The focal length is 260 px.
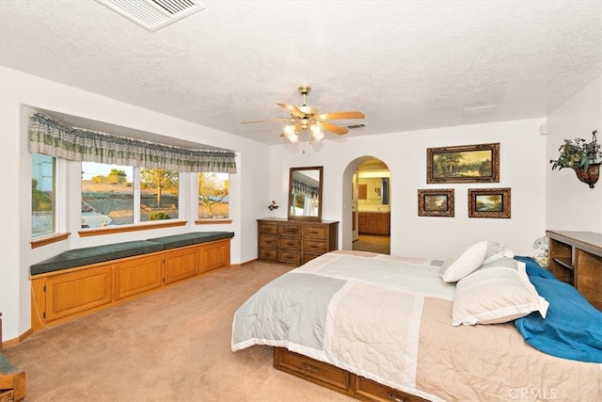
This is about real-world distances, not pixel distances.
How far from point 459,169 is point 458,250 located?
2484mm

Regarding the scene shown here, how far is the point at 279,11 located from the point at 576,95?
353 cm

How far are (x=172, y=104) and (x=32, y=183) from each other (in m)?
1.77

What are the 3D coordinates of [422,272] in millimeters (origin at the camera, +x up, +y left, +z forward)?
(-694, -1183, 2537)

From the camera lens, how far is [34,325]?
2.69 meters

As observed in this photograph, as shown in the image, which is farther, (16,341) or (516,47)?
(16,341)

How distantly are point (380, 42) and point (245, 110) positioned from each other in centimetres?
212

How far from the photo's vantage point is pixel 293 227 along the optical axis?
17.5 feet

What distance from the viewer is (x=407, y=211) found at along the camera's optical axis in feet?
15.9

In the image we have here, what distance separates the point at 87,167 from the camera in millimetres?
3787

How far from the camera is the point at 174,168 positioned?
4547mm

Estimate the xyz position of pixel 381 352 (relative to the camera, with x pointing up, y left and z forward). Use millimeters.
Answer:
(-955, -507, 1647)

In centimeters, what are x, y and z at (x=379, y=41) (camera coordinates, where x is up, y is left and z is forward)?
(121, -60, 199)

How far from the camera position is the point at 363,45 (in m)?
2.04

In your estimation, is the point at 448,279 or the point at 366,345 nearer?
the point at 366,345

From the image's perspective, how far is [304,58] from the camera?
7.32 ft

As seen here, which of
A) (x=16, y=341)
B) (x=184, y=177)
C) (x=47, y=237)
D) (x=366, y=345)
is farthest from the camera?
(x=184, y=177)

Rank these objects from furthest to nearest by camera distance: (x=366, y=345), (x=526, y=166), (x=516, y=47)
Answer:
(x=526, y=166)
(x=516, y=47)
(x=366, y=345)

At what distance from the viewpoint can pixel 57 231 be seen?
3.41 meters

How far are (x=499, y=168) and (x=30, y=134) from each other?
6134mm

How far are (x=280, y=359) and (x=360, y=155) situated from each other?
4.03 m

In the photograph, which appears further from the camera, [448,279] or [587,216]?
[587,216]

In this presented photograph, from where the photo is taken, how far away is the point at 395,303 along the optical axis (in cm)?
182
